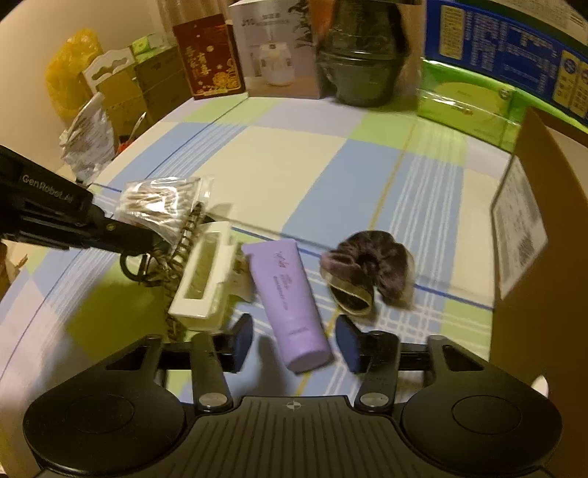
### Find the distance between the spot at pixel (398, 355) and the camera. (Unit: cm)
7.9cm

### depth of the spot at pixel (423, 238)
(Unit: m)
0.211m

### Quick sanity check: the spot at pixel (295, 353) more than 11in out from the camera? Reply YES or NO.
NO

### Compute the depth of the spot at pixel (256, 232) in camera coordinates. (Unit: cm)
23.6cm

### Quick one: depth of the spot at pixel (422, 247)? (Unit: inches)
8.1in

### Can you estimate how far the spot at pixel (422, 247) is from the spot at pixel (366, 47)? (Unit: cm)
27.1cm

